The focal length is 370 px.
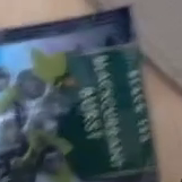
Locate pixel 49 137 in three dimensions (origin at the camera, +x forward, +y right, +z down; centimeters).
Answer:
(11.9, -1.4, 1.5)

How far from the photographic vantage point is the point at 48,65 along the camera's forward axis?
12.5 cm

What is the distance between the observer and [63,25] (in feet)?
0.421

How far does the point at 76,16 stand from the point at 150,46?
0.028 metres

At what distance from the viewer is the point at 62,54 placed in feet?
0.413

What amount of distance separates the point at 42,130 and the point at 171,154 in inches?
1.72

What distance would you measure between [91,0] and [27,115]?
0.150ft

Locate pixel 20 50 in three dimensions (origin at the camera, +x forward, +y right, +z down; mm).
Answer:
(126, -24, -14)

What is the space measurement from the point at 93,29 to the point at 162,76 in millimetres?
28

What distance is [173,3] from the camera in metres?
0.132

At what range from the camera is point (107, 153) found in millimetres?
119

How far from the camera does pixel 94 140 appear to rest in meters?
0.120

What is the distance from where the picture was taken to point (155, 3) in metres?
0.132

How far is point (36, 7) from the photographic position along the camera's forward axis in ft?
0.428
